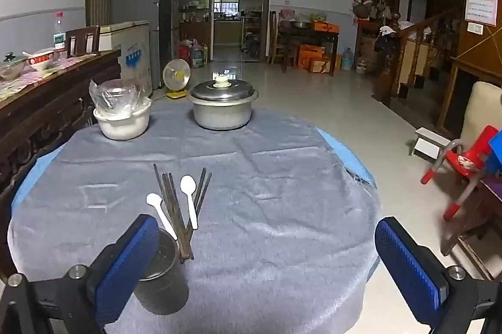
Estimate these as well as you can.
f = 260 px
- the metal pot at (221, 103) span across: 20.0 centimeters.
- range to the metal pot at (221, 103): 70.6 centimeters.
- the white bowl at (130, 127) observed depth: 66.0 centimeters.
